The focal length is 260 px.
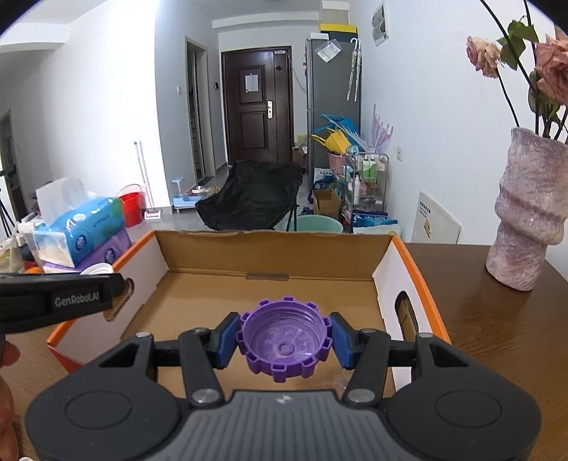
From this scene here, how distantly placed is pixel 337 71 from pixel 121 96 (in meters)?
2.184

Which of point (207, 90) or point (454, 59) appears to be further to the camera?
point (207, 90)

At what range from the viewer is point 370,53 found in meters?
1.734

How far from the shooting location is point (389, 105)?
5.021ft

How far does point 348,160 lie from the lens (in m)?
1.836

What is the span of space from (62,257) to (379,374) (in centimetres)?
38.3

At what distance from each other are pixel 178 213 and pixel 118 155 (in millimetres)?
943

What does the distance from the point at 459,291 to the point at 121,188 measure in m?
3.013

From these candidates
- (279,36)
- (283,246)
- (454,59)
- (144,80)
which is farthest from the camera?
(279,36)

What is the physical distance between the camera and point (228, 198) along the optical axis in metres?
1.531

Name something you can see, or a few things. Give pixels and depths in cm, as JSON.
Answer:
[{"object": "purple cap", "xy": [286, 343], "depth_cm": 13.3}, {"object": "brown wooden worktop", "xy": [479, 312], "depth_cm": 27.2}, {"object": "box", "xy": [270, 255], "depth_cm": 33.7}]

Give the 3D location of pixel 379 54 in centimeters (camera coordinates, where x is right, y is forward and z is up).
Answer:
(73.6, 152.3, 158.4)

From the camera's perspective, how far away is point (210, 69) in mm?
3123

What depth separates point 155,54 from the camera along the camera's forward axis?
1722 millimetres

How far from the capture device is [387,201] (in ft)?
5.813

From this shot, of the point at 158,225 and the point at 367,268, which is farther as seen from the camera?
the point at 158,225

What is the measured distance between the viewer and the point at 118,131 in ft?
6.794

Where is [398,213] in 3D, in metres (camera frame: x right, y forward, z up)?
(0.721, 1.571, 0.276)
